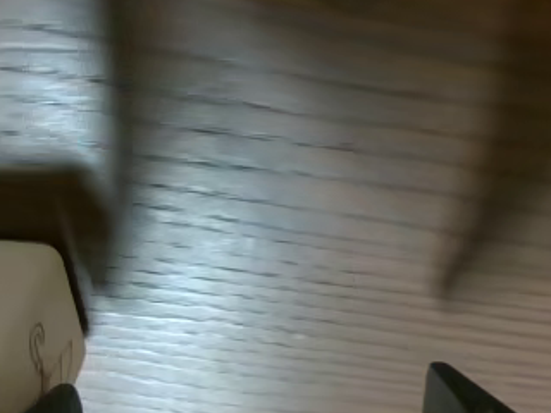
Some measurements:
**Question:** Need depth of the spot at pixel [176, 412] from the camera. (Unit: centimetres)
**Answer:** 12.6

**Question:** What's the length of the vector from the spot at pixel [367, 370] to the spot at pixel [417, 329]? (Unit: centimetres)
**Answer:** 1.5

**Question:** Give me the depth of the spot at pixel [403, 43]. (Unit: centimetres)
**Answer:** 7.7

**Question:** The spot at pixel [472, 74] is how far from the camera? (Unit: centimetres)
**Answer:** 8.0

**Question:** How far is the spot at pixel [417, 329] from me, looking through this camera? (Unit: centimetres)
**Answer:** 11.1

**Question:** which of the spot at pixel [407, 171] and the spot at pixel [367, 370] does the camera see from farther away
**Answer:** spot at pixel [367, 370]

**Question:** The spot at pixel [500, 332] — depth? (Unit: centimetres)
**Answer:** 11.3

